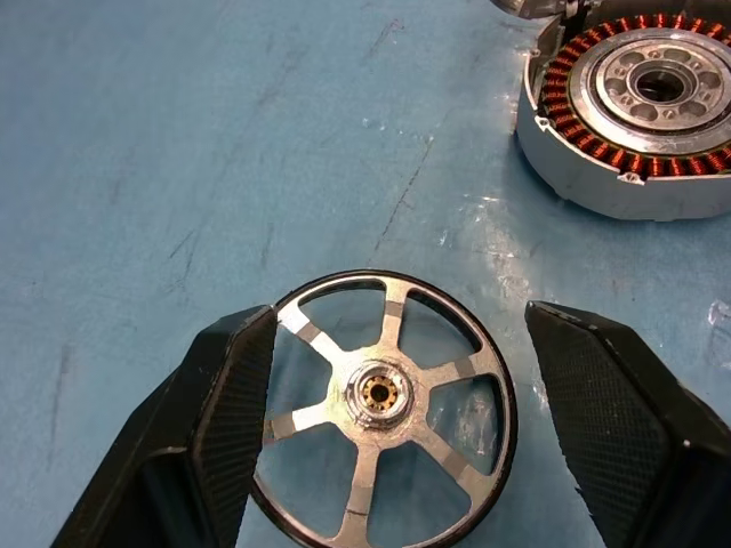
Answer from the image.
From the lens, the surface at (x=249, y=143) is about 20 centimetres away.
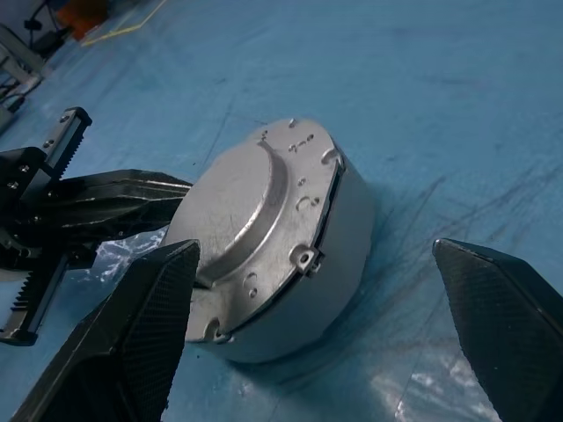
From the lens, the housing @ (x=339, y=237) is about 11 centimetres away.
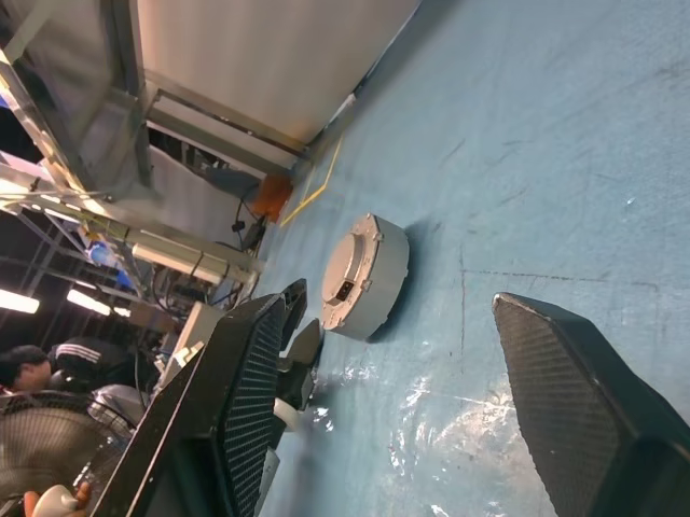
From the lens, the housing @ (x=367, y=276) is about 28 centimetres away.
